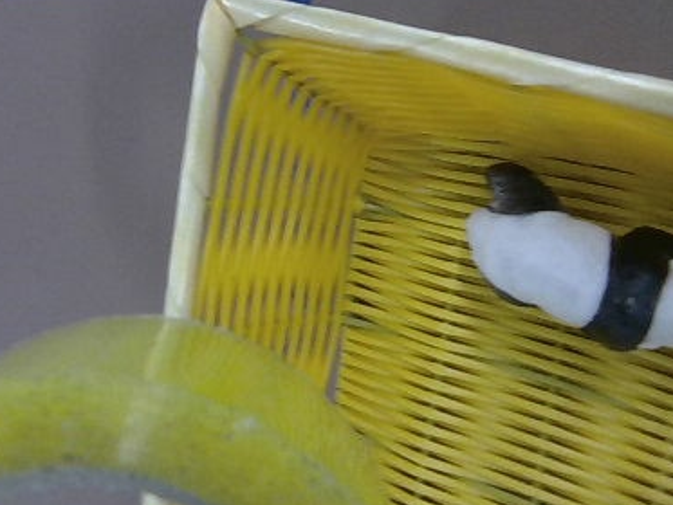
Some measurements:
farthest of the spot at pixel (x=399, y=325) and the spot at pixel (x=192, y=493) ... The spot at pixel (x=399, y=325)
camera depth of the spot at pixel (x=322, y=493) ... 112 millimetres
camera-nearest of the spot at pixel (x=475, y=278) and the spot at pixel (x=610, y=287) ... The spot at pixel (x=610, y=287)
